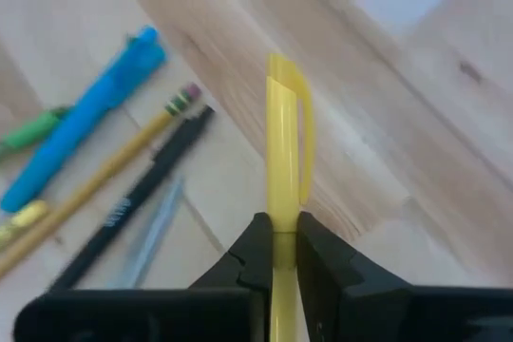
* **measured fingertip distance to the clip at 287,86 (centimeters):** 4.9
